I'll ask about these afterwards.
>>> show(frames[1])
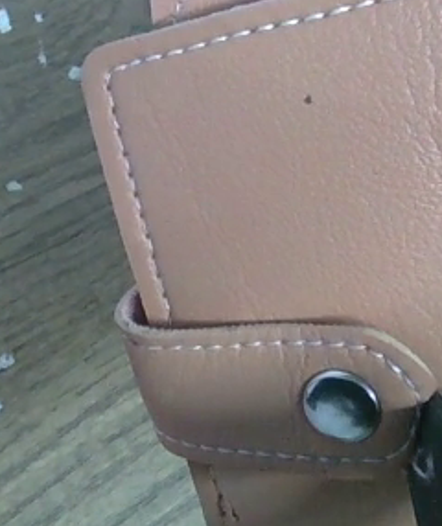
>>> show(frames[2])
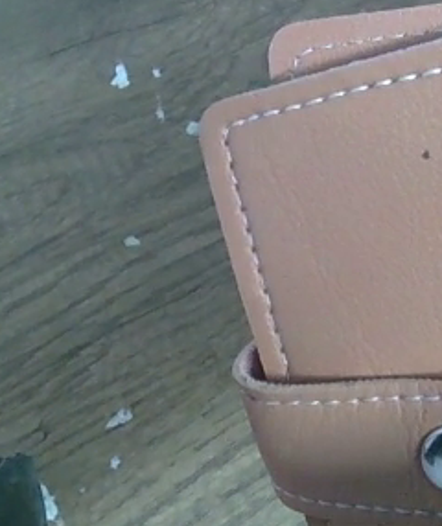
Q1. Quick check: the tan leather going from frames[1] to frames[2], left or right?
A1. right

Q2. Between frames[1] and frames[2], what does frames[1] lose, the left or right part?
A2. left

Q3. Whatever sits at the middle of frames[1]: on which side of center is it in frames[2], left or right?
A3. right

